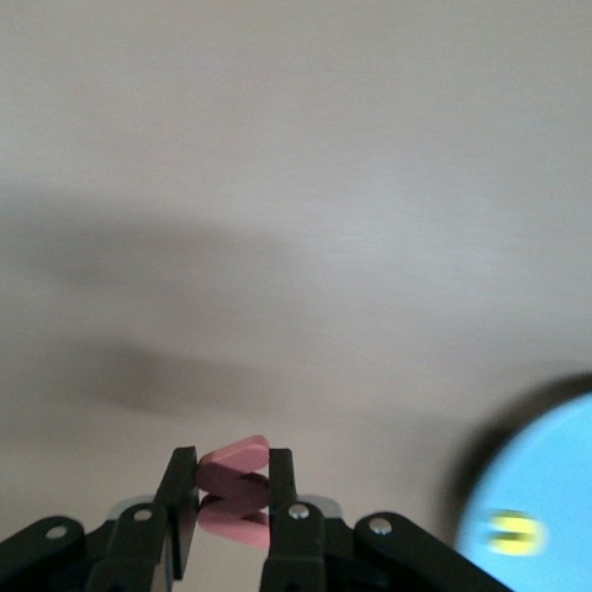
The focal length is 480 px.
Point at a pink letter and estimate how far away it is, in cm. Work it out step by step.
Position in the image: (233, 476)
Endpoints: (232, 444), (232, 539)
Apparent span = 539 - 444 = 95 px
Actual span: about 3.1 cm
Distance from the camera = focal length * actual span / apparent span = 480 * 3.1 / 95 = 15.7 cm
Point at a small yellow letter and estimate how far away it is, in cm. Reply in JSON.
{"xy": [512, 533], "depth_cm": 27.4}
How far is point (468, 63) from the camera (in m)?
0.253
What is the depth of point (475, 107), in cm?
25.6
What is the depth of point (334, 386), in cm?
27.2
